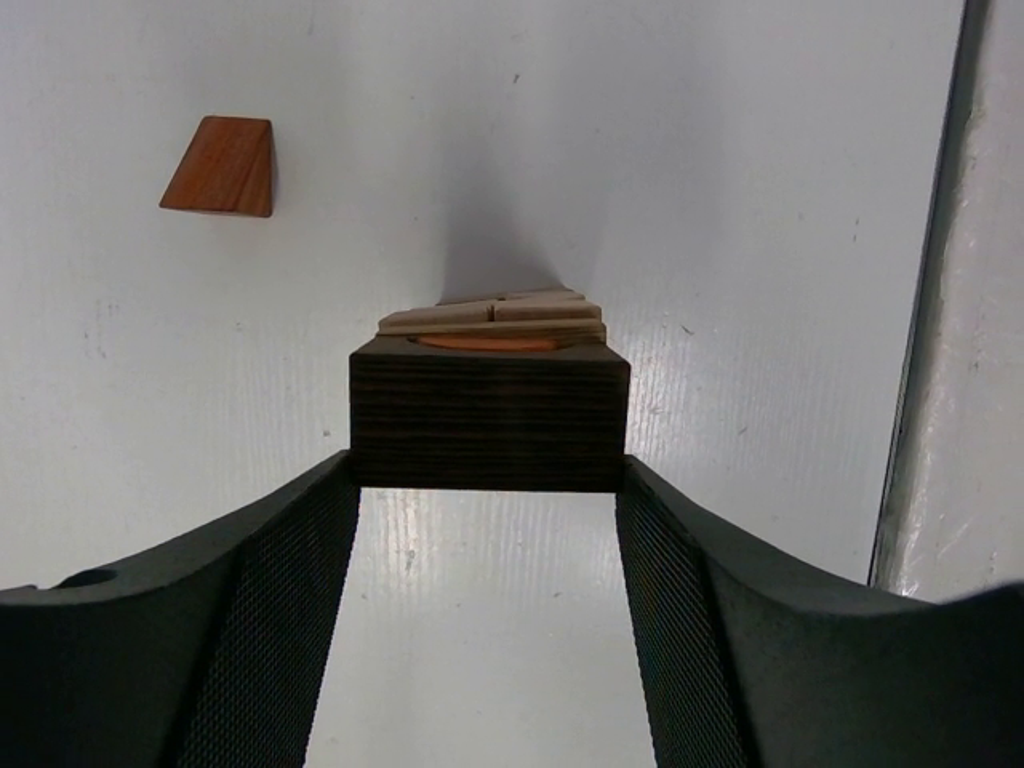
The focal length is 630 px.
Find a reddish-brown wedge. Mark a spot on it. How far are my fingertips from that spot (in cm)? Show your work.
Where the fingertips would meet: pixel (484, 462), depth: about 14.9 cm
Reddish-brown wedge: pixel (221, 167), depth: about 25.4 cm
Ahead = object depth - fingertip depth = 25.4 - 14.9 = 10.5 cm
Right of the fingertips: about -11.2 cm
Down from the fingertips: about -10.8 cm
Straight-line distance = sqrt(ahead^2 + right^2 + down^2) = sqrt(10.5^2 + (-11.2)^2 + (-10.8)^2) = 18.8 cm
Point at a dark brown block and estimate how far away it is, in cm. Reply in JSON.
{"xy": [488, 420], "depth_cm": 13.5}
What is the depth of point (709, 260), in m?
0.291
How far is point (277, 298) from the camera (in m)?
0.290
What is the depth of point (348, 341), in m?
0.295
